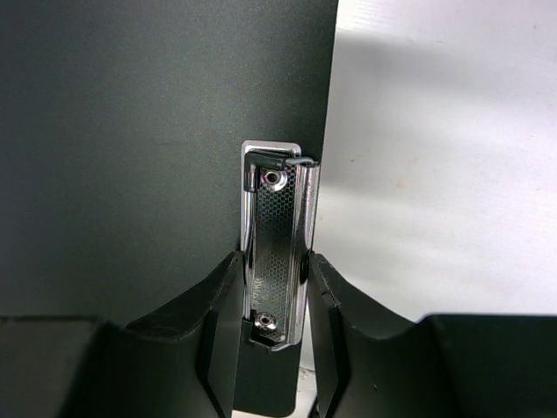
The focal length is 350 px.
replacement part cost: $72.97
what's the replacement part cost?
$72.97
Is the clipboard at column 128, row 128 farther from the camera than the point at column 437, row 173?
No
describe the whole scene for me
Two black gripper fingers reach in from the bottom and meet around a shiny metal clip with two rivets. The clip is mounted on a dark, flat board with a rounded corner. A pale, slightly marked surface fills the right side.
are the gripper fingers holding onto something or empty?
Positioned around a metal clip
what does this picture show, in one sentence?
A wrist-camera view of a black gripper at the metal clip of a dark board lying on a whitish surface.
